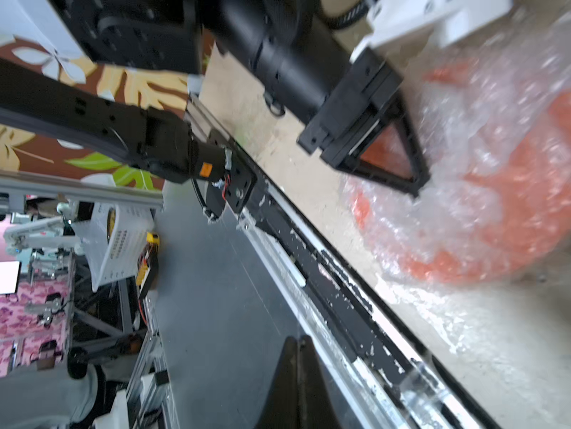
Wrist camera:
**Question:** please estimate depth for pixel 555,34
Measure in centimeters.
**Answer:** 14.6 centimeters.

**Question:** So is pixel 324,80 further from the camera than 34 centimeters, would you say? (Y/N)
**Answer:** N

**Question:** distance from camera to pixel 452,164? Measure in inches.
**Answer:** The depth is 6.5 inches.

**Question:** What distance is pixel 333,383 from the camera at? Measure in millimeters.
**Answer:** I'd say 246 millimeters.

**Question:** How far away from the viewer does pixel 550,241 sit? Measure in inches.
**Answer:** Somewhere near 5.1 inches.

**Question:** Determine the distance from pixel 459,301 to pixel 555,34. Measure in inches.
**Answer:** I'd say 6.9 inches.

